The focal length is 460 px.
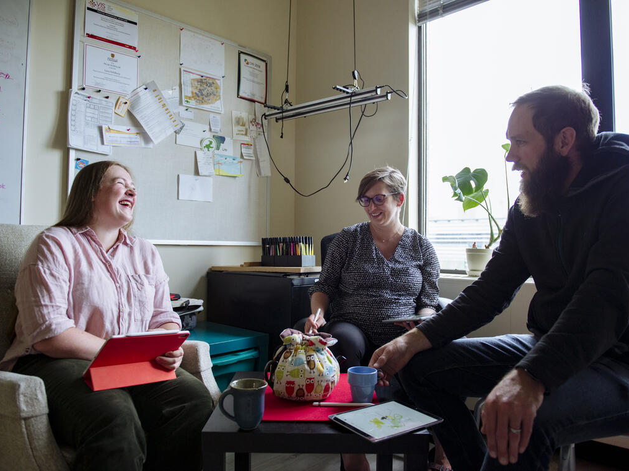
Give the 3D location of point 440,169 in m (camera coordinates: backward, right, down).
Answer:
(-2.58, 0.70, -0.36)

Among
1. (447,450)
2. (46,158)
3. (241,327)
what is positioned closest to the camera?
(447,450)

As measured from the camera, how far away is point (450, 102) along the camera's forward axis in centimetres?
257

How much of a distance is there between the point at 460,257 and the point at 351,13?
162 cm

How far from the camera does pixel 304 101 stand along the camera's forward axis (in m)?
3.05

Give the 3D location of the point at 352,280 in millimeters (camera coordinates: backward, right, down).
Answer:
(-1907, 156, 184)

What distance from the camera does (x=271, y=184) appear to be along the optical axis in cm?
294

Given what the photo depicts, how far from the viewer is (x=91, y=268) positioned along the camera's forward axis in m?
1.37

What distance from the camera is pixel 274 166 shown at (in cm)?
296

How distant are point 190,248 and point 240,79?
41.1 inches

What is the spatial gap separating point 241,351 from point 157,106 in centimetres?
129

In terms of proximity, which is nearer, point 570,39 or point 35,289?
point 35,289

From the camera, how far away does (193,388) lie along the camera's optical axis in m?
1.33

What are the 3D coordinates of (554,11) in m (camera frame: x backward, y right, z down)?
(-2.17, 1.12, -1.05)

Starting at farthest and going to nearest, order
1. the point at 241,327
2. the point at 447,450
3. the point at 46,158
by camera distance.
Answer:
the point at 241,327
the point at 46,158
the point at 447,450

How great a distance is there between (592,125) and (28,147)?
2.05 meters

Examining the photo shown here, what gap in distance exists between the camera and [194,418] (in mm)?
1270

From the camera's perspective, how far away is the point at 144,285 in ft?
4.94

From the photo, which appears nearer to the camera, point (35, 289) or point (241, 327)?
point (35, 289)

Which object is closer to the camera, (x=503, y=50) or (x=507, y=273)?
(x=507, y=273)

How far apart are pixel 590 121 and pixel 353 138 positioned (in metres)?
1.68

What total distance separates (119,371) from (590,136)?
136 centimetres

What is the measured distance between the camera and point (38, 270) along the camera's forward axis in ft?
4.14
